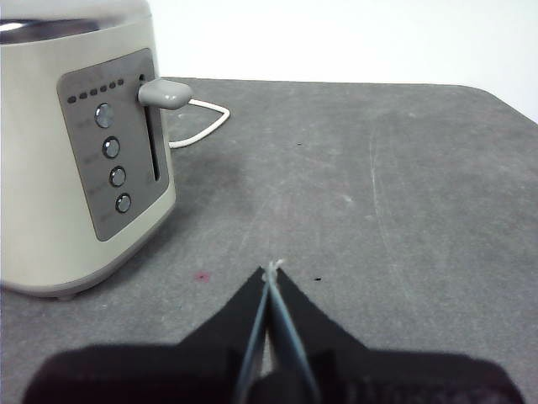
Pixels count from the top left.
**Question:** tcp to the toaster along the approach axis, how far
**Answer:** The fingertips would draw level with the toaster after a forward move of 3.9 in.

**Question:** tcp to the lever along the approach axis, how far
**Answer:** The fingertips would draw level with the lever after a forward move of 5.3 in.

**Question:** Tell me the horizontal and vertical moves to align the end effector with the lever.
**Answer:** Getting the TCP in line with the lever takes 2.9 in left and 1.9 in up.

**Question:** What lateral offset separates the toaster from the gripper's fingertips?
**Answer:** With respect to the gripper tips, the lateral displacement of the toaster is 4.4 in left.

